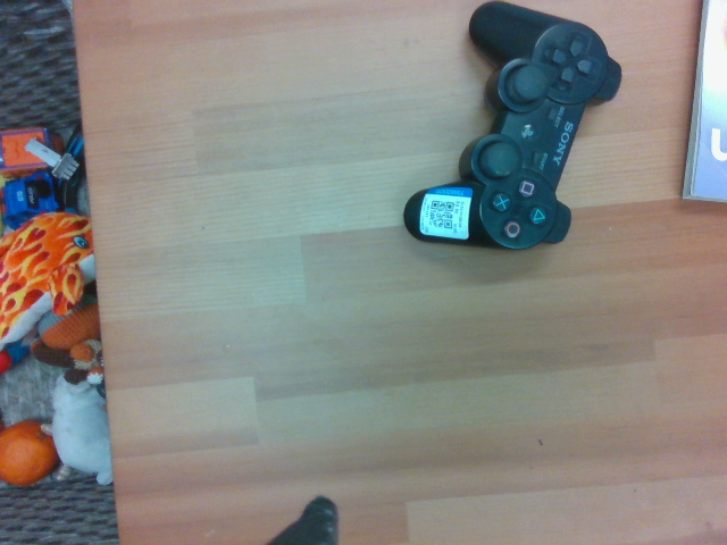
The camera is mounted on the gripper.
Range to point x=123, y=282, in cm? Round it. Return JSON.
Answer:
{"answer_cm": 44}
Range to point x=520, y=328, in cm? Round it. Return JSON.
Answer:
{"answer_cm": 43}
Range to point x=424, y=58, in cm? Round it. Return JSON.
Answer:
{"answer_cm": 43}
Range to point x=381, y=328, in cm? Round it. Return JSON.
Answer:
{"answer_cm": 43}
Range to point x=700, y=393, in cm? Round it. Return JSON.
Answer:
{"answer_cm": 43}
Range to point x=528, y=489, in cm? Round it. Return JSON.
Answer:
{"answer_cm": 43}
